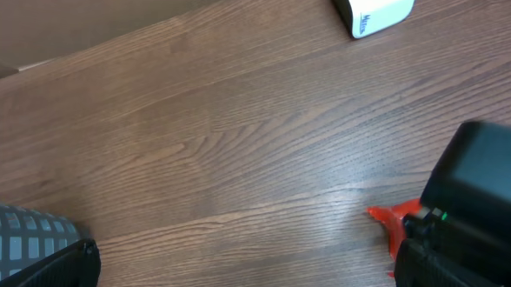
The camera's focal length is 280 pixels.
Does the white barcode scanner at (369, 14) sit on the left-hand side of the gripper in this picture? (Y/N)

N

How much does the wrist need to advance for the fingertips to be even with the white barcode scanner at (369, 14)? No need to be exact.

approx. 0.37 m

